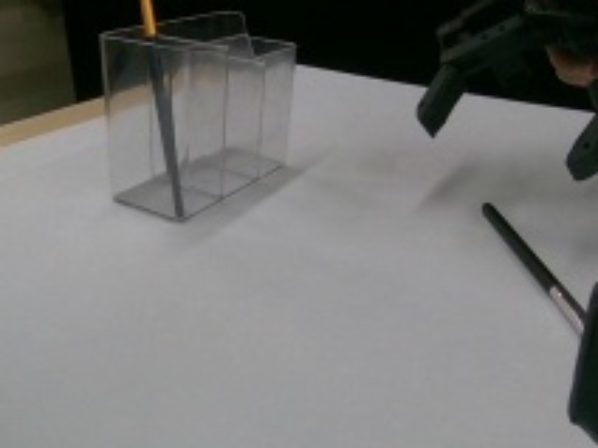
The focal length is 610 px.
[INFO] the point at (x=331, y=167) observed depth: 46 centimeters
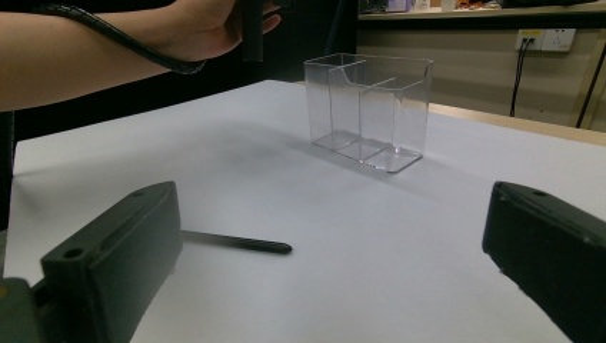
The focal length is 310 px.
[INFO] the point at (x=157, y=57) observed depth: 30 centimeters
